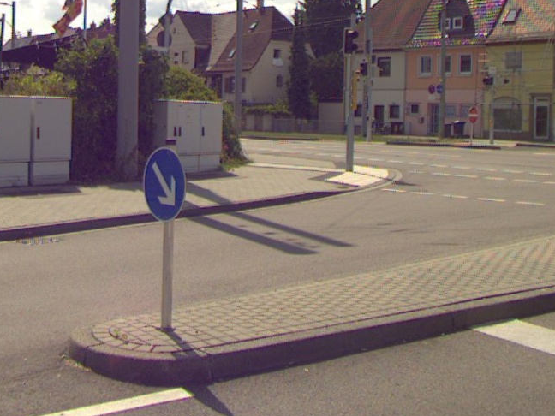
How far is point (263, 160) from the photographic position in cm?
1957

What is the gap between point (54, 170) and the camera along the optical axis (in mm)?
14507

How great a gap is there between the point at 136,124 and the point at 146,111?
462mm

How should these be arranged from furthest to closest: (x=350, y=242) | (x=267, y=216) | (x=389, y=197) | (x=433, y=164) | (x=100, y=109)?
1. (x=433, y=164)
2. (x=100, y=109)
3. (x=389, y=197)
4. (x=267, y=216)
5. (x=350, y=242)

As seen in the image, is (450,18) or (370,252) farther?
(450,18)

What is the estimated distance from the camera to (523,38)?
56.5 metres

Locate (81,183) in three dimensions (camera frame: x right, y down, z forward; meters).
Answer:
(-3.26, -0.36, 13.81)

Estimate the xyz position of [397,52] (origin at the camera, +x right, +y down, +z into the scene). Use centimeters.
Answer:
(859, -1103, 6355)

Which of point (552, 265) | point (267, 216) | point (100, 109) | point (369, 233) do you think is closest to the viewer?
point (552, 265)

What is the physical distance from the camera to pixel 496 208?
12.3 m

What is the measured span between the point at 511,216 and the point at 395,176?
6.28 metres

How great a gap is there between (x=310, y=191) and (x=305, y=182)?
24 cm

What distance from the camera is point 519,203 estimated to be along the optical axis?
13110 millimetres

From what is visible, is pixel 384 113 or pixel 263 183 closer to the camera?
pixel 263 183

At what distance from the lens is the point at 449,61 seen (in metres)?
60.5

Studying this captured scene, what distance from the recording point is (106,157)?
51.9 ft

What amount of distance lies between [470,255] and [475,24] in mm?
54684

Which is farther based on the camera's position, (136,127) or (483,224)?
(136,127)

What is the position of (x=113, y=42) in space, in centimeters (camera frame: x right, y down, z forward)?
(-313, -303, 1577)

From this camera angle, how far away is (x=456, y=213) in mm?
11788

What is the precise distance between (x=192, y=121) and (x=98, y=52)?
2.78m

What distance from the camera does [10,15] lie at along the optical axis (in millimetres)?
57771

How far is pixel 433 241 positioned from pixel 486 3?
5427cm
